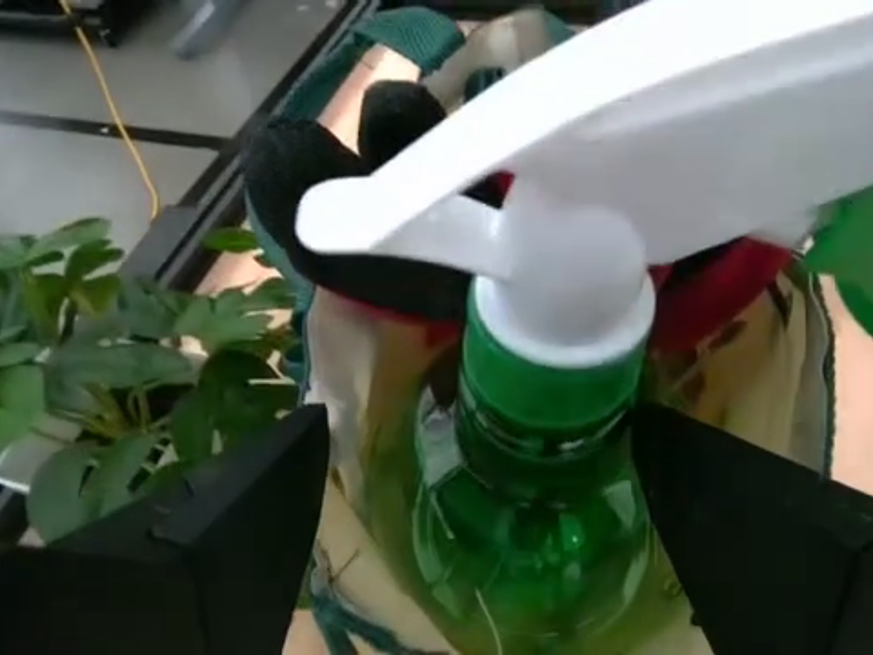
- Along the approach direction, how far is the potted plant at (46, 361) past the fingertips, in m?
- approx. 0.067m
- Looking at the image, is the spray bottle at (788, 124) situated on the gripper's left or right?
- right
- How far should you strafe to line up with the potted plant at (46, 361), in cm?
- 12.8cm to the left
